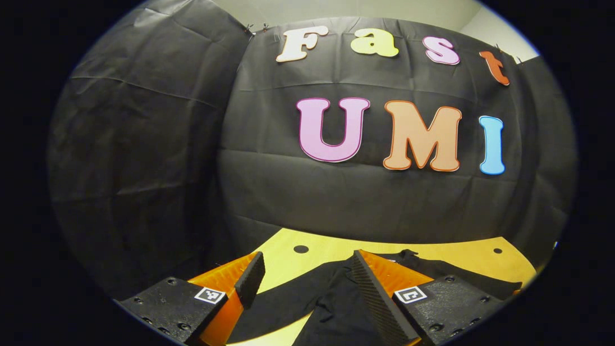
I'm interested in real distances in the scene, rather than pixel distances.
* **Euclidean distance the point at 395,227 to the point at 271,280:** 545 mm
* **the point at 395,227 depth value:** 656 mm
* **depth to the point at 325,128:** 720 mm
